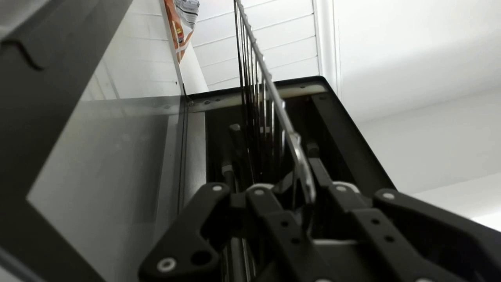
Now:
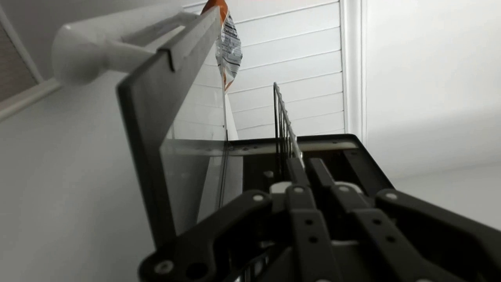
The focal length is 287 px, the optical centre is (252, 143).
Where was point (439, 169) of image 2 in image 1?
[411, 108]
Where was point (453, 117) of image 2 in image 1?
[424, 55]
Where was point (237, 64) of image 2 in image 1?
[194, 13]
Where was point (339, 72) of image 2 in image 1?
[311, 14]
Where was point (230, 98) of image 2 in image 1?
[199, 51]
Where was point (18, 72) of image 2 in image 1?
out of view
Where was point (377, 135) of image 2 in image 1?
[352, 77]
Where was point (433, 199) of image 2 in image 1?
[404, 137]
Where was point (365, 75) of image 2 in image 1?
[337, 17]
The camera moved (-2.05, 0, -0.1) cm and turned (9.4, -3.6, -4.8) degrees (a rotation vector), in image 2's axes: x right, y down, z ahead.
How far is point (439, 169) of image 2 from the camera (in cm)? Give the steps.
Same point in image 1: (411, 108)
Lens distortion: small
Corrected for the turn = (411, 108) rotated by (-9.4, 3.6, 4.8) degrees = (435, 169)
Shift in x = 435 - 439 = -4 px, too small to triangulate
Depth by eye ~ 127.3 cm
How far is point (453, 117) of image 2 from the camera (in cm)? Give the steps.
Same point in image 1: (424, 55)
Lens distortion: small
Corrected for the turn = (424, 55) rotated by (-9.4, 3.6, 4.8) degrees = (448, 117)
Shift in x = 448 - 453 = -5 px, too small to triangulate
Depth by eye ~ 115.6 cm
